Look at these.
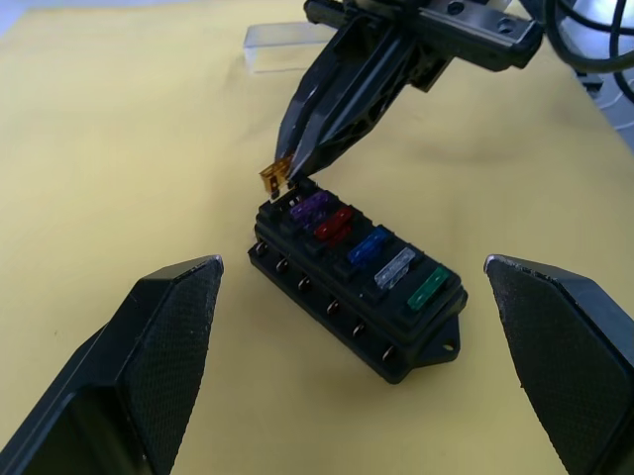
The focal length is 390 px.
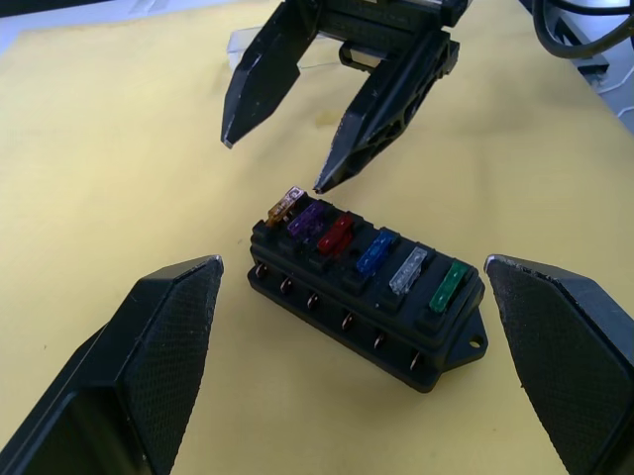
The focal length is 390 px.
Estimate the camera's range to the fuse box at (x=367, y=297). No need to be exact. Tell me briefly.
The fuse box at (x=367, y=297) sits about 15 centimetres away.

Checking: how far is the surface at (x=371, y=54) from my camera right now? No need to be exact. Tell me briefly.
18 centimetres.

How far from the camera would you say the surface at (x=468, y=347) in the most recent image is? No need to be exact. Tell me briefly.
The surface at (x=468, y=347) in the most recent image sits about 16 centimetres away.

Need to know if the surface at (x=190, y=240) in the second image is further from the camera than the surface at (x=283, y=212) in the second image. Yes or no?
Yes.

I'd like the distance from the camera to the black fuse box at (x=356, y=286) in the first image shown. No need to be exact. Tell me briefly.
I'd say 15 centimetres.

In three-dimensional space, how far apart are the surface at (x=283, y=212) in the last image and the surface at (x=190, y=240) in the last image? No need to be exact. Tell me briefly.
Just about 7 centimetres.

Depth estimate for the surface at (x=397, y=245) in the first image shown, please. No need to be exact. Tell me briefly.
It's about 16 centimetres away.

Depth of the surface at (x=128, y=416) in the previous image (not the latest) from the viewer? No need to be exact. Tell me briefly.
Roughly 6 centimetres from the viewpoint.

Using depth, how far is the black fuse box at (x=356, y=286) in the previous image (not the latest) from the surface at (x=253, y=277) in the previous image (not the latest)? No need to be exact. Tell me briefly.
Straight line: 6 centimetres.

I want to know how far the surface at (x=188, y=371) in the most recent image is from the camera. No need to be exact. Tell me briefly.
I'd estimate 8 centimetres.

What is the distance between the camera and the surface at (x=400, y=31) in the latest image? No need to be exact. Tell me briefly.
16 centimetres or so.

